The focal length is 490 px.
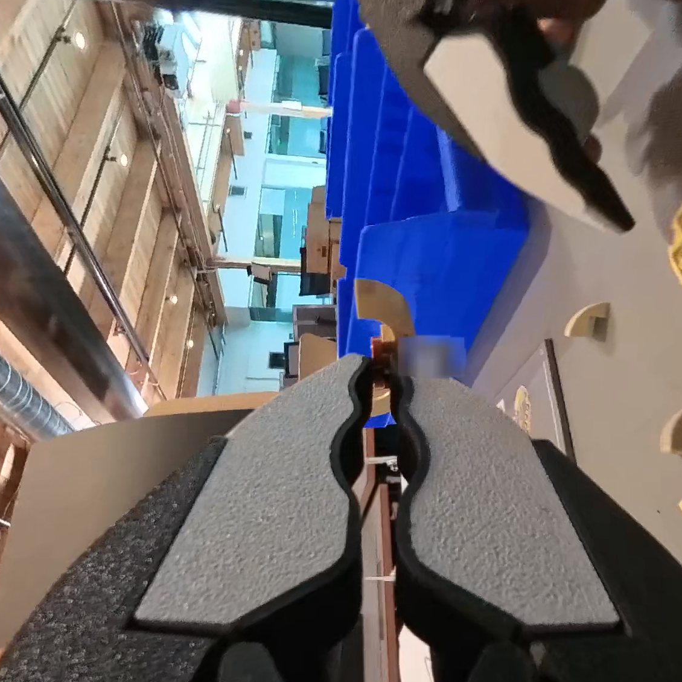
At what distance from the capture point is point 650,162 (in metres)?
0.19

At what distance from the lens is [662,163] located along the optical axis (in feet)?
0.60

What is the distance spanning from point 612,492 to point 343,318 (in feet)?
1.40

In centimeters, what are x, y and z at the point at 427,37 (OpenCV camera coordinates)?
(3.1, -10.1, 17.8)

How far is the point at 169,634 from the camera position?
0.195 ft

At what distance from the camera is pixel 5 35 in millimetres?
3980

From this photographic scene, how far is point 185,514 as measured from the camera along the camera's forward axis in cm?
7.7

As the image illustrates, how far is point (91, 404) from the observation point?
13.546 feet

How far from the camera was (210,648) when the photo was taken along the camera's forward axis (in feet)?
0.19

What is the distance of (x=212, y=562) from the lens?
6.9 centimetres

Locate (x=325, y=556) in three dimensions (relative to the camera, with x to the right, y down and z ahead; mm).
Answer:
(-2, 32, 68)

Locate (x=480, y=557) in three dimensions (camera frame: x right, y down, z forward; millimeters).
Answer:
(21, 32, 67)

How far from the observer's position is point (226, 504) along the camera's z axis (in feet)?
0.26

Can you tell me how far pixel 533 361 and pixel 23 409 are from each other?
343.8 cm
